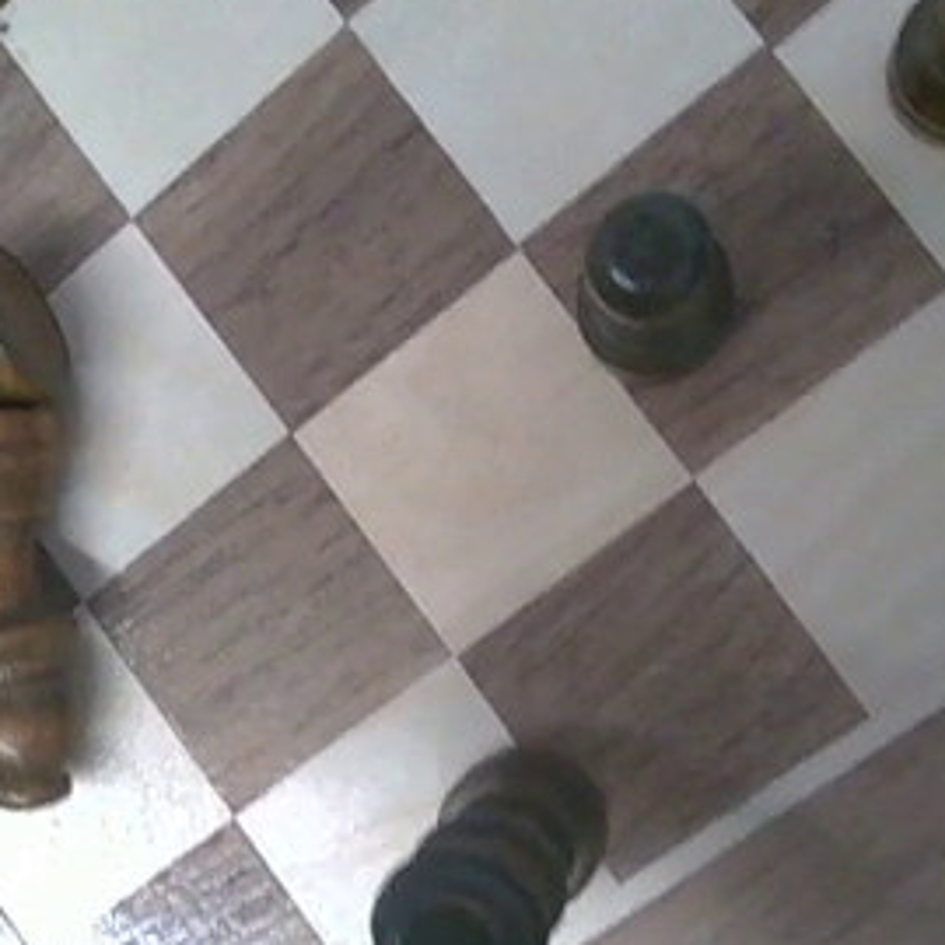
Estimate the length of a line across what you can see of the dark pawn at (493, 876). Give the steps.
Real size ≈ 1.2 cm
Endpoints: (424, 836), (557, 914)
Size in the image = √((557 - 424)² + (914 - 836)²) = 154 px
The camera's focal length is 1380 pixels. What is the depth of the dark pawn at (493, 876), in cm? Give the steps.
Distance = focal length × real size / size in the image = 1380 × 1.2 / 154 = 10.8 cm
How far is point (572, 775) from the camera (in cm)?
14.2
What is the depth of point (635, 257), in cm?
11.3
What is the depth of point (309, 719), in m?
0.150
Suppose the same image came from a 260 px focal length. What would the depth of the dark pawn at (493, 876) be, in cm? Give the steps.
Distance = focal length × real size / size in the image = 260 × 1.2 / 154 = 2.0 cm
